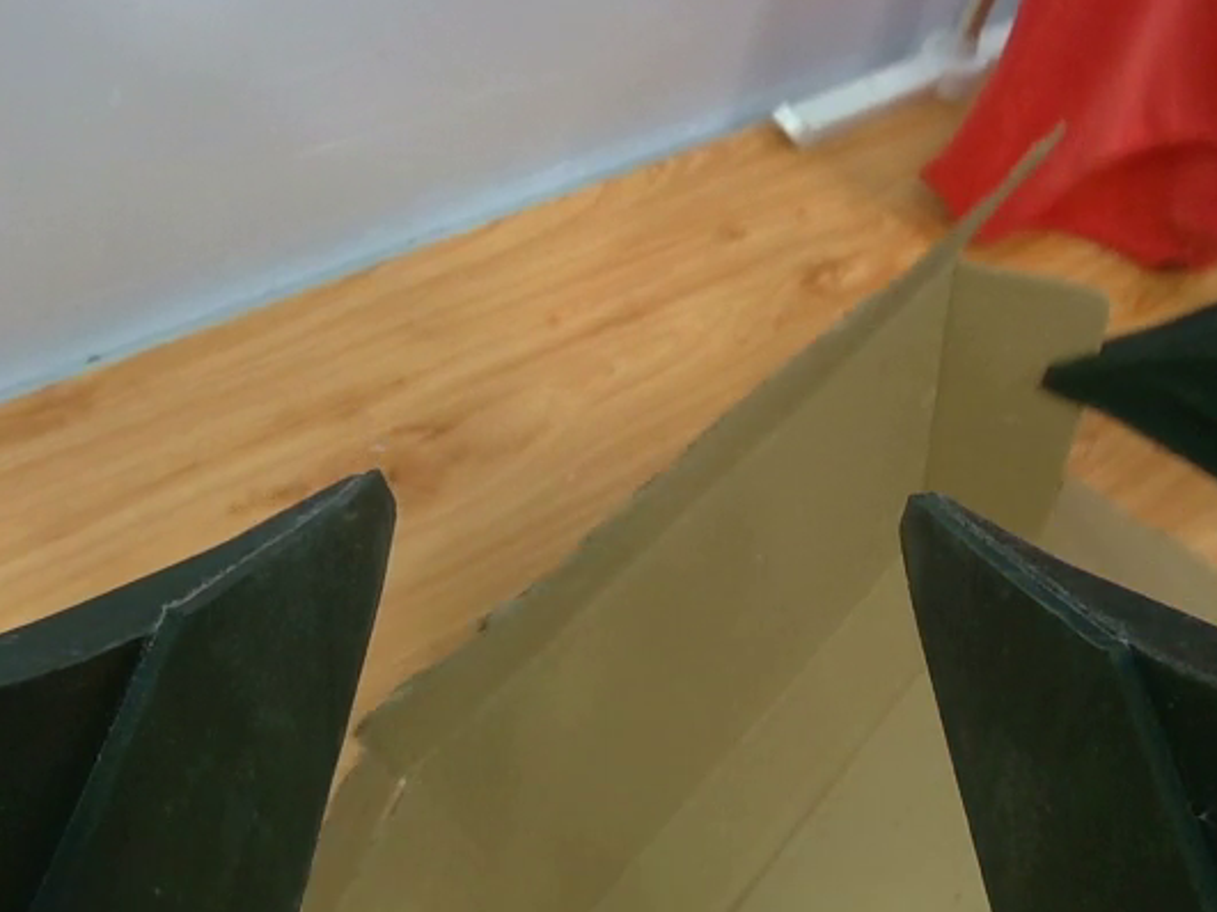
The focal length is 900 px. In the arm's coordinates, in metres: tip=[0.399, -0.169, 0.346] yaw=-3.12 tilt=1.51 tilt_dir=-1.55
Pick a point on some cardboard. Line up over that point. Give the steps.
Cardboard: pixel (720, 722)
Where the gripper would land: (594, 849)
Offset right in the image ~ 0.051 m
Offset up in the image ~ 0.042 m
Image right, in the arm's axes = (cos(yaw), sin(yaw)) = (cos(-3.12), sin(-3.12)) = (-1.000, -0.022)
Image up, in the arm's axes = (-sin(yaw), cos(yaw)) = (0.022, -1.000)
Move = offset right * image right + offset up * image up = 0.051 * (-1.000, -0.022) + 0.042 * (0.022, -1.000) = (-0.050, -0.043) m
Goal = tip + move = (0.399, -0.169) + (-0.050, -0.043) = (0.349, -0.212) m
Distance to move = sqrt((-0.050)**2 + (-0.043)**2) = 0.066 m
Already lined up (within 0.02 m)? 0.066 >= 0.02, so no
